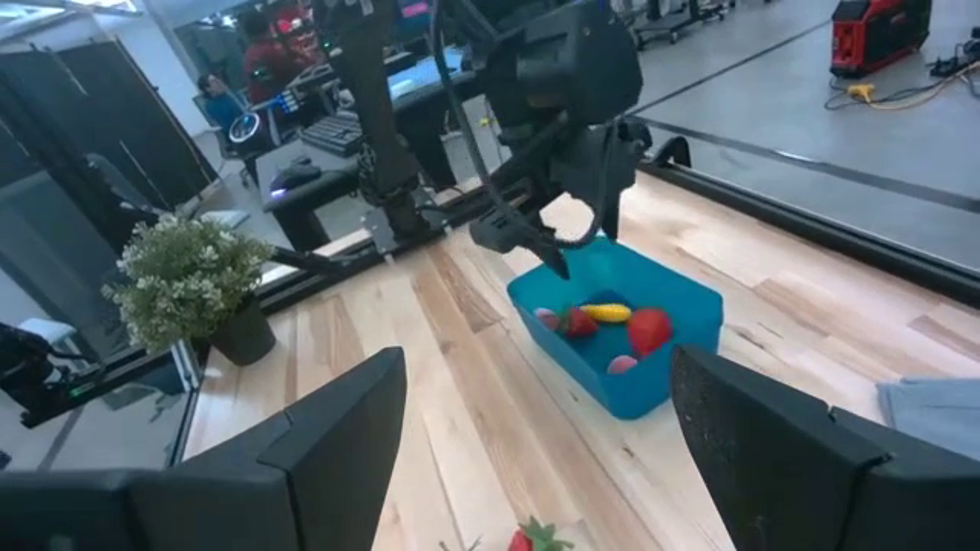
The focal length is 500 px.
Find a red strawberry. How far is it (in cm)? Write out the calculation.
Pixel: (648, 326)
Edge pixels: (628, 339), (668, 319)
Size in pixels = sqrt((668 - 628)**2 + (339 - 319)**2) = 45 px
Real size ~ 4.0 cm
Depth = focal length * real size / size in pixels = 500 * 4.0 / 45 = 44.4 cm
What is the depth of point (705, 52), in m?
4.100
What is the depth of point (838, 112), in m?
2.631
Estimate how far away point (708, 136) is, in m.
2.896
